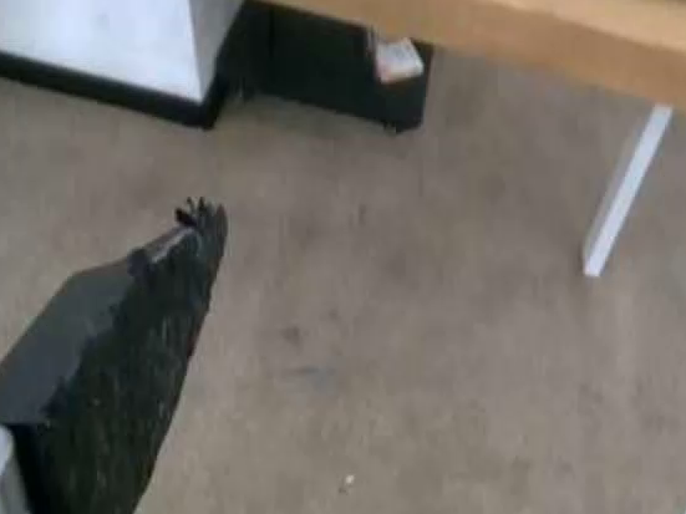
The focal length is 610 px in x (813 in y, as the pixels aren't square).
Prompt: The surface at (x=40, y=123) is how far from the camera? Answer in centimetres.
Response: ~127.5 cm

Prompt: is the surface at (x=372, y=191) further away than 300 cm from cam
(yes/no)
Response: no

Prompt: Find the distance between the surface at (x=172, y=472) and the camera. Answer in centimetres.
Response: ~97.0 cm

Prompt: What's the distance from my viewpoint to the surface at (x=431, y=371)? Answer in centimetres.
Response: ~107.6 cm

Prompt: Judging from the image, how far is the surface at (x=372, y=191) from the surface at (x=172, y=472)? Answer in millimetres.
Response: ~547 mm

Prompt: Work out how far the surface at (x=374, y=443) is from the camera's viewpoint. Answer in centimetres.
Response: ~101.1 cm

